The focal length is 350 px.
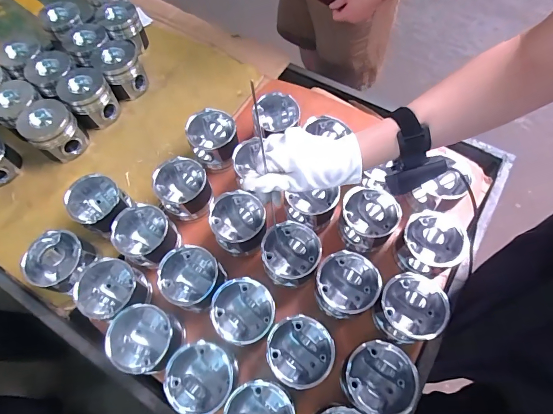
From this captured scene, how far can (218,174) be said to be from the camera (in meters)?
0.70

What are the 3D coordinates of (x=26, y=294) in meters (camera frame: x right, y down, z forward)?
(-0.426, 0.150, 0.593)

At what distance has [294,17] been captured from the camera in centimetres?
95.6

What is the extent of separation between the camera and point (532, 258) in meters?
0.38

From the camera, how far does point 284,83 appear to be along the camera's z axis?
80.0 centimetres

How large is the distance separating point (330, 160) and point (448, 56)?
1790 mm

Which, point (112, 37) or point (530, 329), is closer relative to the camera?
point (530, 329)

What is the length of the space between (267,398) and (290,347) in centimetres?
9.1

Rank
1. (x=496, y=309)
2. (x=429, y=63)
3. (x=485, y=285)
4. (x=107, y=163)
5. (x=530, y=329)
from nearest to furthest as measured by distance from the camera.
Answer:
1. (x=530, y=329)
2. (x=496, y=309)
3. (x=485, y=285)
4. (x=107, y=163)
5. (x=429, y=63)

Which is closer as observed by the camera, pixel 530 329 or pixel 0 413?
pixel 530 329

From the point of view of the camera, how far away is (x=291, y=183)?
0.41 meters

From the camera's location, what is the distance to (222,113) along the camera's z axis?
0.66 meters

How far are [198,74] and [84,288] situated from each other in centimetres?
53.9

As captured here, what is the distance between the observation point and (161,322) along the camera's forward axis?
514 millimetres

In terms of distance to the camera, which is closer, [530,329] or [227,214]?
[530,329]

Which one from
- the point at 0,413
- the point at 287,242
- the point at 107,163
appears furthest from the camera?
the point at 0,413

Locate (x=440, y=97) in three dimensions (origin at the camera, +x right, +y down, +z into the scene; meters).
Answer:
(0.184, -0.122, 0.389)

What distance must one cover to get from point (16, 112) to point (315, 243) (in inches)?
24.44

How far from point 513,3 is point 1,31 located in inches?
103.62

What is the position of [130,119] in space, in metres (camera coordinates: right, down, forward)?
(-0.320, -0.192, 0.760)

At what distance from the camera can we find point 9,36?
172.7 cm

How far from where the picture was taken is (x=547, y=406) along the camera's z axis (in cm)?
36.7

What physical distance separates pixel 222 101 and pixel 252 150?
224mm
